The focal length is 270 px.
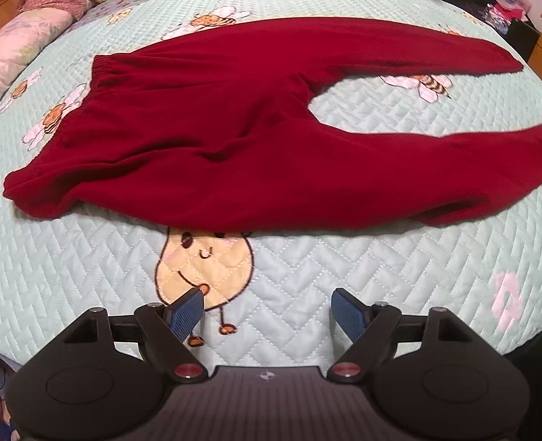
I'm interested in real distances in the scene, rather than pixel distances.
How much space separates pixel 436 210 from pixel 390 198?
53mm

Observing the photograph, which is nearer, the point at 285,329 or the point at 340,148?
the point at 285,329

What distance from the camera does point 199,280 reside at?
0.178 m

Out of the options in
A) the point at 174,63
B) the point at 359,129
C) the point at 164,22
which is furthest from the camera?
the point at 164,22

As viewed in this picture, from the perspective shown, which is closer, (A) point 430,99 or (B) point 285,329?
(B) point 285,329

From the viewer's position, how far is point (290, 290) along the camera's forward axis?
0.174 meters

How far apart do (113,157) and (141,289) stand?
0.436 feet

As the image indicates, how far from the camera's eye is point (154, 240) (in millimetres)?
194

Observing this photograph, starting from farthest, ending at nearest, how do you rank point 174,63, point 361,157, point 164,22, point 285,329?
point 164,22 → point 174,63 → point 361,157 → point 285,329

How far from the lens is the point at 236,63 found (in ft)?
0.929

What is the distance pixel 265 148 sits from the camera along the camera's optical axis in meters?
0.210

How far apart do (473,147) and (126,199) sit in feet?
1.123

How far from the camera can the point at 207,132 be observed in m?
0.230

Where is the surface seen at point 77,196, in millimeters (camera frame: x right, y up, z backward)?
(-181, 24, -202)

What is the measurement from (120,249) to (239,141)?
133 millimetres

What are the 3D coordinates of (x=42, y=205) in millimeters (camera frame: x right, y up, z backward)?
(-242, 18, -206)

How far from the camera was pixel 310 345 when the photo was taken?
15.7 cm

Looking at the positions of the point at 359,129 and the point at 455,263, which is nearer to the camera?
the point at 455,263

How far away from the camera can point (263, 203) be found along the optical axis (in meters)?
0.194

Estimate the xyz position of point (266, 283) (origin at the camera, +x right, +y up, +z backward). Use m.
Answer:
(-0.003, -0.042, -0.177)

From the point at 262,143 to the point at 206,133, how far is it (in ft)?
0.188

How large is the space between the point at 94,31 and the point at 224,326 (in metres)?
0.853

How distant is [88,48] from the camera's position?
1.393 ft
